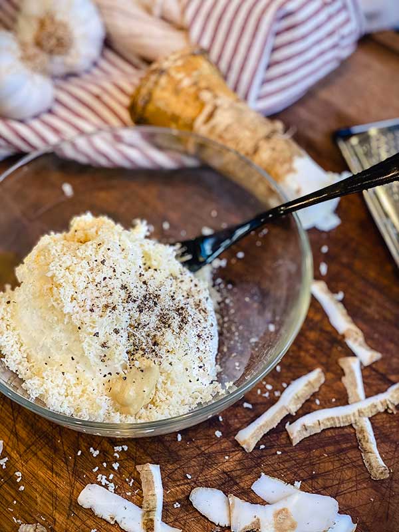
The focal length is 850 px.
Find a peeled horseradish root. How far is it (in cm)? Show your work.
Location: (229, 126)
Edges: (149, 68), (335, 204)
Apparent span = √((335 - 149)² + (204 - 68)²) = 230 px
Actual span ≈ 13.4 cm
Distance from the camera = focal length · actual span / apparent span = 850 · 13.4 / 230 = 49.5 cm
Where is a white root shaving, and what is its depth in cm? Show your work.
Location: (363, 423)
Edges: (346, 356), (378, 479)
Apparent span = √((378 - 346)² + (479 - 356)²) = 127 px
Actual span ≈ 6.1 cm
Distance from the camera = focal length · actual span / apparent span = 850 · 6.1 / 127 = 40.8 cm
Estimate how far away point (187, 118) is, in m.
0.50
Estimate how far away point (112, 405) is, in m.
0.38
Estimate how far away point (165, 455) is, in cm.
39.6
